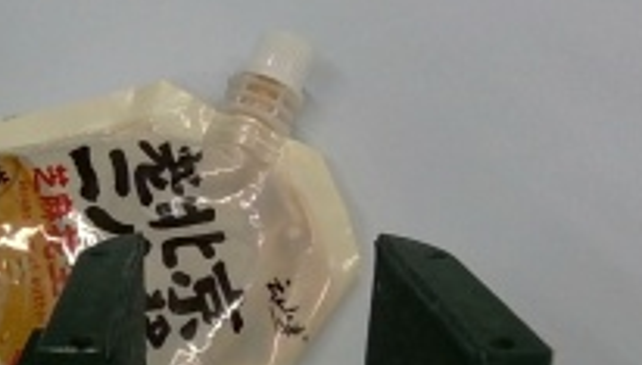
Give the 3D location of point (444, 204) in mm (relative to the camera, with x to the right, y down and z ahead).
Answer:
(32, 6, 193)

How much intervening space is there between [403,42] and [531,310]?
9.1 centimetres

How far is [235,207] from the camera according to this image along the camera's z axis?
17.5cm

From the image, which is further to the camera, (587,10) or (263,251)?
(587,10)

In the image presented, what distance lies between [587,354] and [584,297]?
0.01 m

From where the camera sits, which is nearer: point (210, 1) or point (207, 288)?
point (207, 288)

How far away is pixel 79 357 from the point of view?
6.8 cm

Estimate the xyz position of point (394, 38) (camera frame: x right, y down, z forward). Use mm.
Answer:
(21, -44, 223)

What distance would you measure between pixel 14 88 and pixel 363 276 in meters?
0.12

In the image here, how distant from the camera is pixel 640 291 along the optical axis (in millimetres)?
187

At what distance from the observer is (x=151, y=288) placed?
157 mm

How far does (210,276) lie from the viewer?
163mm

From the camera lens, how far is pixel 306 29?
22.2 centimetres

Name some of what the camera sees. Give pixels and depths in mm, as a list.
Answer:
- white screw cap (272, 63): 190 mm

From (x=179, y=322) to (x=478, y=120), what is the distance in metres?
0.11

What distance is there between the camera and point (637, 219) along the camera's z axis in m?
0.20

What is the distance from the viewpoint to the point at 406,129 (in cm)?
20.5

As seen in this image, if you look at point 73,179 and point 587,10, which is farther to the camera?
point 587,10
